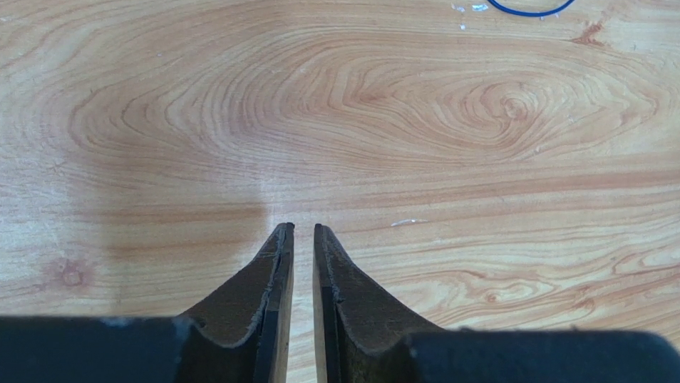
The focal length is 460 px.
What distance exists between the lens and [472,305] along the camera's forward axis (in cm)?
22.9

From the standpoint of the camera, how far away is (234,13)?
161 millimetres

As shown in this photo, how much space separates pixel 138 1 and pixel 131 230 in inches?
3.01

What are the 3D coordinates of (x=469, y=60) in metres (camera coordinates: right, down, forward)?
(0.058, -0.059, 0.212)

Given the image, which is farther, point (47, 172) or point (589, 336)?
point (47, 172)

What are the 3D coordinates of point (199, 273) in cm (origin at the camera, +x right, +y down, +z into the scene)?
(-5.1, 3.0, 16.5)

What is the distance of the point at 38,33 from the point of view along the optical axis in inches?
5.26

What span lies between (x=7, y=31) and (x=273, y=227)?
10.8 cm

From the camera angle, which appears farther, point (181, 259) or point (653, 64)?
point (653, 64)

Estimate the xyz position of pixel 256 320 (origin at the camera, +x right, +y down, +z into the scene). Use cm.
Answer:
(-1.3, 2.1, 7.4)

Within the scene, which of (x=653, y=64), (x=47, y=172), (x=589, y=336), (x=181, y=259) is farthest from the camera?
(x=653, y=64)

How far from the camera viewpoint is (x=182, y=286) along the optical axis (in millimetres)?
163

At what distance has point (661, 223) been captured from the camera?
0.293 metres

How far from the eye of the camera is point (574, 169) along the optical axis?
0.826ft

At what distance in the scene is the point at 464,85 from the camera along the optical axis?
0.212 meters

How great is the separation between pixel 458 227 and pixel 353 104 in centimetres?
7.9

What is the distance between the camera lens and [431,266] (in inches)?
8.44

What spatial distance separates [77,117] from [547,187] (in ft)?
0.709

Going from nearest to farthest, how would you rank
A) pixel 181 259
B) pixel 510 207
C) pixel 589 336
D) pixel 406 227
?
pixel 589 336
pixel 181 259
pixel 406 227
pixel 510 207

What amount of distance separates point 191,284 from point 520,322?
17.0 cm

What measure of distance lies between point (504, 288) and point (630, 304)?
104 millimetres

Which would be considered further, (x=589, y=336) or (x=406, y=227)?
(x=406, y=227)

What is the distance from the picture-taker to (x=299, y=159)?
0.179 metres
